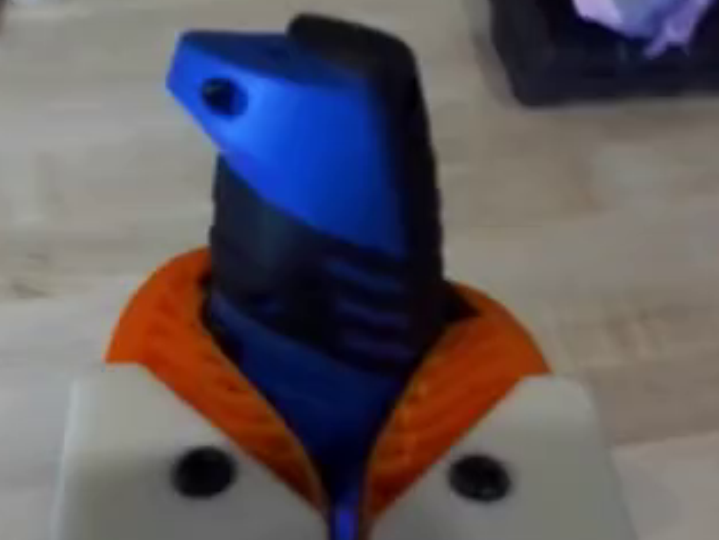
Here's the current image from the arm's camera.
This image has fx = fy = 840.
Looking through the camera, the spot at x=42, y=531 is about 440 millimeters away.
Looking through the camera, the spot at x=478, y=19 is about 578 millimeters away.
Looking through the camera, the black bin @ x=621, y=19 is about 479 millimeters away.
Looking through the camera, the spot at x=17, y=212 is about 493 millimeters away.
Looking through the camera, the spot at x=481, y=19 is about 578 millimeters away.
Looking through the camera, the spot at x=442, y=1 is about 578 millimeters away.
